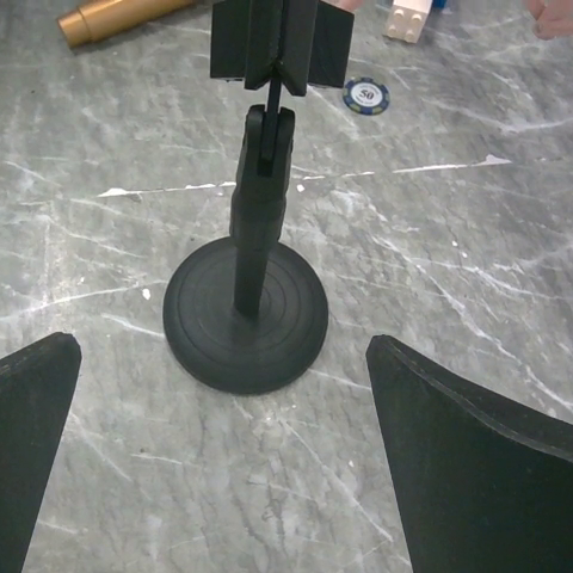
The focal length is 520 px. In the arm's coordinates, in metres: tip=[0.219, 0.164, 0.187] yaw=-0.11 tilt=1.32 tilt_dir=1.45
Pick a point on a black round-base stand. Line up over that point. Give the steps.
Black round-base stand: pixel (245, 355)
Where the gripper would land: (218, 446)
Gap right in the image ≈ 0.016 m
Gap up in the image ≈ 0.054 m
Image right, in the arm's axes = (cos(yaw), sin(yaw)) = (cos(-0.11), sin(-0.11)) = (0.994, -0.110)
Image up, in the arm's axes = (-sin(yaw), cos(yaw)) = (0.110, 0.994)
Move = gap right × image right + gap up × image up = 0.016 × (0.994, -0.110) + 0.054 × (0.110, 0.994) = (0.022, 0.052) m
New position = tip + move = (0.219, 0.164) + (0.022, 0.052) = (0.241, 0.216) m
Distance to move = √(0.022² + 0.052²) = 0.056 m
Lined up before the move (within 0.02 m)? 0.056 ≥ 0.02, so no
